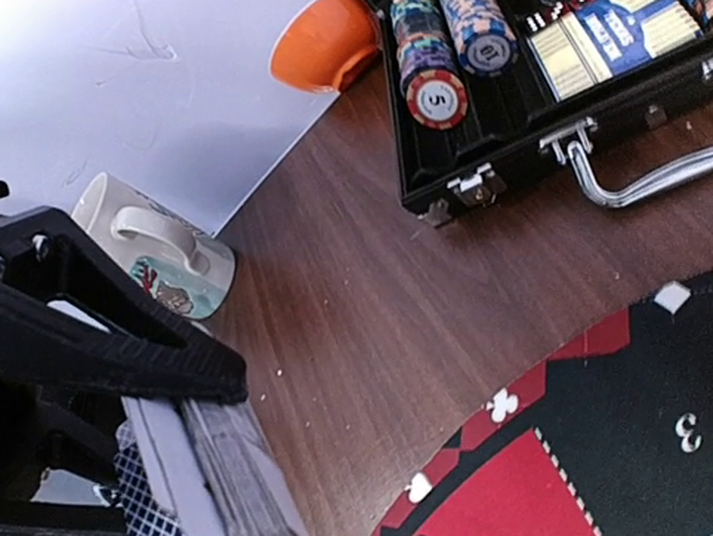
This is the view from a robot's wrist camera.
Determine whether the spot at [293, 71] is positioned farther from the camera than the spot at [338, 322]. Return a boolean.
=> true
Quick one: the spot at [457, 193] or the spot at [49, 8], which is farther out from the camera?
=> spot at [49, 8]
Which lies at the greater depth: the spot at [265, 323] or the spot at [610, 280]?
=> spot at [265, 323]
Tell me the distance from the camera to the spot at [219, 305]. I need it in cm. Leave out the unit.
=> 43.2
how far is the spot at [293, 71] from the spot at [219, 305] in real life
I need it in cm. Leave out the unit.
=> 21.6
